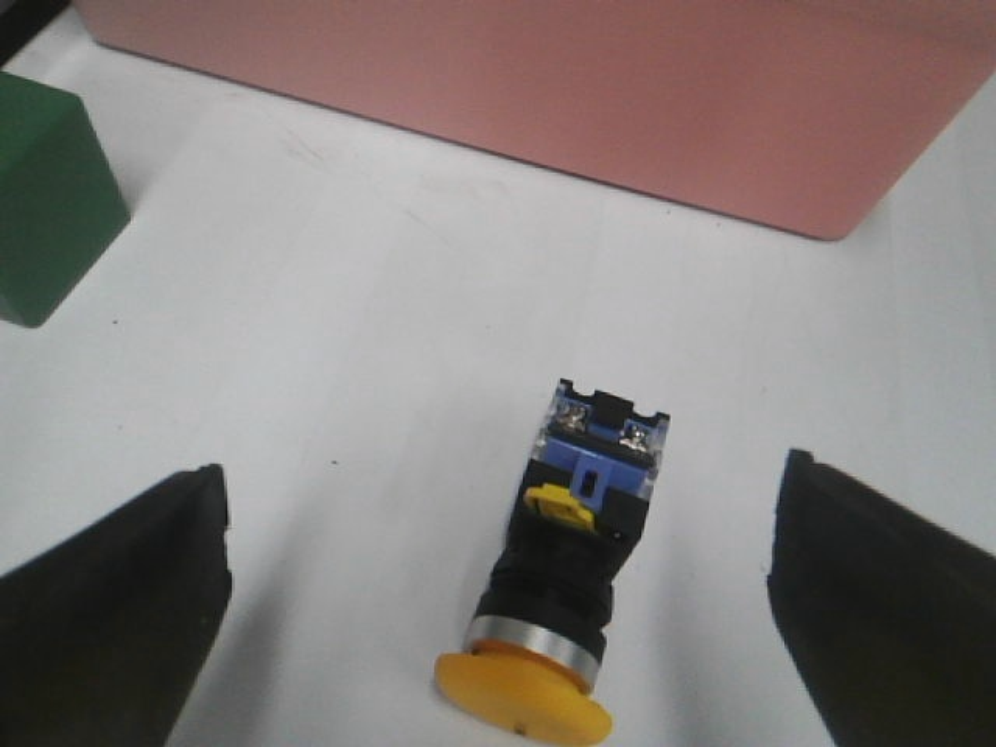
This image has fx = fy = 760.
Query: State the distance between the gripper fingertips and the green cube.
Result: Measured at the fingertips, my distance to the green cube is 6.5 inches.
